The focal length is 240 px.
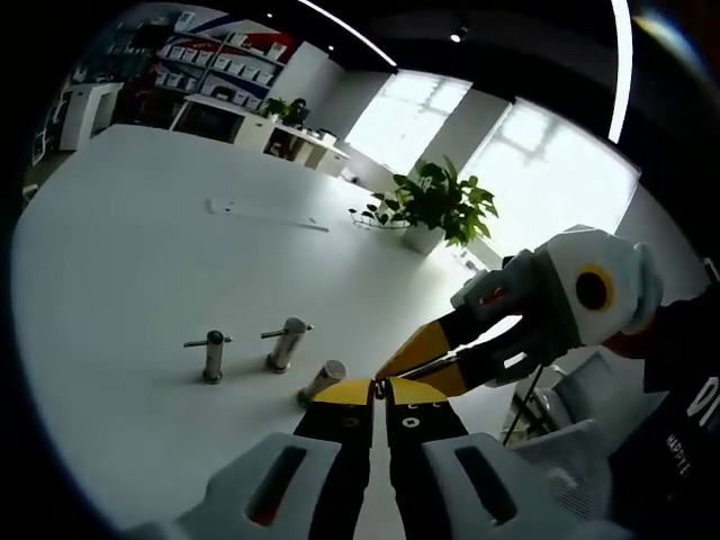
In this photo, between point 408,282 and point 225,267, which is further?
point 408,282

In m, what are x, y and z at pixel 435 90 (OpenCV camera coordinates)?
(0.970, -2.905, 2.854)

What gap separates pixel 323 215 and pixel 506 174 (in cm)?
249.4

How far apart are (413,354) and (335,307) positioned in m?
0.24

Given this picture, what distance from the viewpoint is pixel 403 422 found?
0.228ft

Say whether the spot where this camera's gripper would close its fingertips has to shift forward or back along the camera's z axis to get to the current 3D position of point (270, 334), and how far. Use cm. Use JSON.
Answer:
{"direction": "forward", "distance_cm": 6.1}

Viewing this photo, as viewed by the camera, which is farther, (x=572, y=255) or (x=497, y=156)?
(x=497, y=156)

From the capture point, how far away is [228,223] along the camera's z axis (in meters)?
0.35

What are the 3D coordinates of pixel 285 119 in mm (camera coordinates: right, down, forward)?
(-1269, -2197, 2699)

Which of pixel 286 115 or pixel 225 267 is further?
pixel 286 115

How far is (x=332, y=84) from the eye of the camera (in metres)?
4.03

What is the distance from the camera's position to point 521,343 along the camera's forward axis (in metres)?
0.13

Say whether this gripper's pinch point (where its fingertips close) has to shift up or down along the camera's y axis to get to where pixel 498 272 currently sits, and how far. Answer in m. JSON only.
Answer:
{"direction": "up", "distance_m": 0.060}

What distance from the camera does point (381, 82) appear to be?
137.11 inches

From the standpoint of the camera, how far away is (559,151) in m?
1.81

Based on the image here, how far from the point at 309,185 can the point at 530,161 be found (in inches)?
100.18

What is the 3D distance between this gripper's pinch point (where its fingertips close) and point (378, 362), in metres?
0.20

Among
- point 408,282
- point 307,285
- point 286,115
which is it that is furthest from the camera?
point 286,115

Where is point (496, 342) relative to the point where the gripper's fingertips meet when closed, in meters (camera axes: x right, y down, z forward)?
(0.075, -0.015, 0.019)

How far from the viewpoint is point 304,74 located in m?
3.51

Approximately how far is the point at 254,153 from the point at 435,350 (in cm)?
98.2

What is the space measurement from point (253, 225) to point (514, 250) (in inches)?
98.60

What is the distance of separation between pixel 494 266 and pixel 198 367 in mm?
2635

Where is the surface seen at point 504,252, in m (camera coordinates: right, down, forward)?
(1.392, -0.234, 2.282)

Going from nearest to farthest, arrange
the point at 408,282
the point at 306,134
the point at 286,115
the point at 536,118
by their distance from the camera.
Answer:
1. the point at 408,282
2. the point at 536,118
3. the point at 286,115
4. the point at 306,134

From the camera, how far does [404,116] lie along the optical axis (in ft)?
10.50

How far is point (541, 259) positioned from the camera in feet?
0.41
